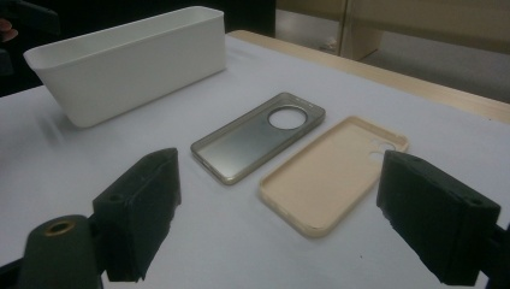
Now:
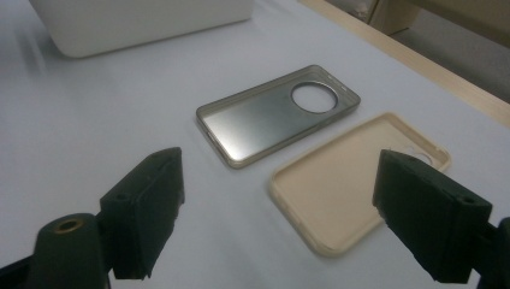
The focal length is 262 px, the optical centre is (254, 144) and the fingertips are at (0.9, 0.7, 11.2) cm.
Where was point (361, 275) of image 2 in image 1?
[348, 244]
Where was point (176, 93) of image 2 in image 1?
[172, 137]
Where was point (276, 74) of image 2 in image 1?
[252, 106]
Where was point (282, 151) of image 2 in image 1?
[266, 164]
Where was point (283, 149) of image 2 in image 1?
[267, 163]
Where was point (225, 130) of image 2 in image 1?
[217, 157]
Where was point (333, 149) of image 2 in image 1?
[309, 154]
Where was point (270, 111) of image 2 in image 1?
[252, 135]
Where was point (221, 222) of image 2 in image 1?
[222, 228]
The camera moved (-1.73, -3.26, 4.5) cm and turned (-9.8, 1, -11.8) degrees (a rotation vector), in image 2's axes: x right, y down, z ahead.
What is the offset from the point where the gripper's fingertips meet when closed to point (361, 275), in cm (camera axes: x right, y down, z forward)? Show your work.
Same point in image 1: (348, 244)
Lens distortion: small
Without the rotation = (348, 244) rotated by (9.8, -1, 11.8) degrees = (321, 211)
Parallax in y = 211 - 275 = -64 px
Pixels from centre = 211 - 144 = 67 px
Depth = (focal length * move down - pixels from centre * move ahead) / parallax = (262 * (-3.26) - 67 * 4.5) / (-64) = (-854.12 - 301.5) / (-64) = -1155.62 / (-64) = 18.1 cm
Right of the camera = (x - centre x) * depth / focal length = (361 - 254) * 18.1 / 262 = 7.4 cm
Down from the camera = (y - centre y) * depth / focal length = (275 - 144) * 18.1 / 262 = 9.1 cm
Offset = (right, down, depth) - fingertips = (7.4, 9.1, 18.1) - (0.9, 0.7, 11.2) = (6.5, 8.4, 6.9) cm
Between the fingers? no
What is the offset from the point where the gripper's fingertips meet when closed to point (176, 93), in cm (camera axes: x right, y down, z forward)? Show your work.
Same point in image 1: (172, 137)
Lens distortion: small
Without the rotation = (172, 137) rotated by (9.8, -1, 11.8) degrees = (173, 74)
Parallax in y = 74 - 93 = -19 px
Pixels from centre = 74 - 144 = -70 px
Depth = (focal length * move down - pixels from centre * move ahead) / parallax = (262 * (-3.26) - (-70) * 4.5) / (-19) = (-854.12 - (-315)) / (-19) = -539.12 / (-19) = 28.4 cm
Right of the camera = (x - centre x) * depth / focal length = (176 - 254) * 28.4 / 262 = -8.5 cm
Down from the camera = (y - centre y) * depth / focal length = (93 - 144) * 28.4 / 262 = -5.5 cm
Offset = (right, down, depth) - fingertips = (-8.5, -5.5, 28.4) - (0.9, 0.7, 11.2) = (-9.4, -6.2, 17.2) cm
Between the fingers? no
